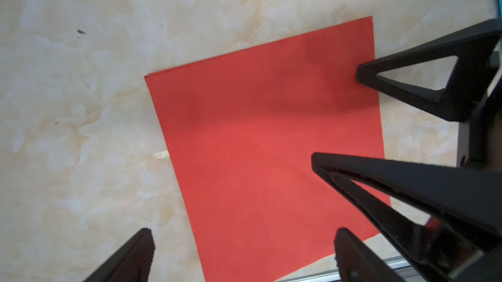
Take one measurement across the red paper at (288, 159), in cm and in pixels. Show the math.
Physical size: about 20.9 cm
Edges: (258, 46), (315, 260)
Size in pixels = sqrt((315 - 258)^2 + (260 - 46)^2) = 221 px
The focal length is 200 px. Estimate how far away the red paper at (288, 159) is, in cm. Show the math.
Depth = focal length * physical size / size in pixels = 200 * 20.9 / 221 = 18.9 cm
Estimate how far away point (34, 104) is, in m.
0.165
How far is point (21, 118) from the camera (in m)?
0.166
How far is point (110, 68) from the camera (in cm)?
16.4
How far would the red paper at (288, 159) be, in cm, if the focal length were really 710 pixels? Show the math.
Depth = focal length * physical size / size in pixels = 710 * 20.9 / 221 = 67.1 cm
